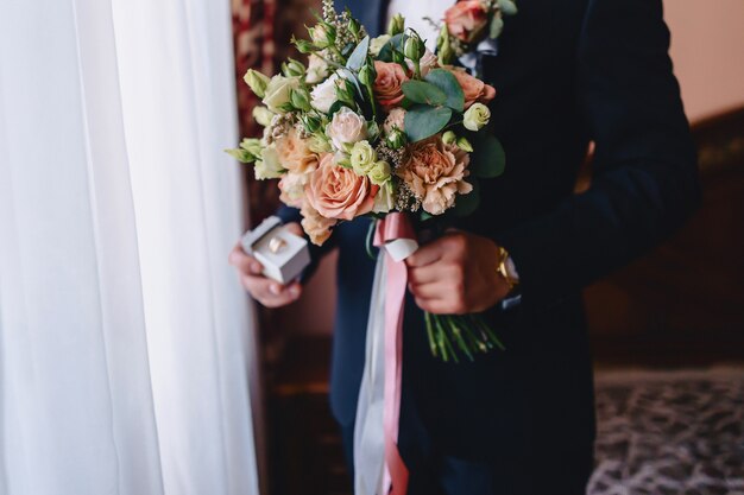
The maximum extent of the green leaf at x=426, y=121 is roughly 4 centimetres.
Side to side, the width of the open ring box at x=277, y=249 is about 5 centimetres.
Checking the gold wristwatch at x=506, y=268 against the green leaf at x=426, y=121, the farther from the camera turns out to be the gold wristwatch.
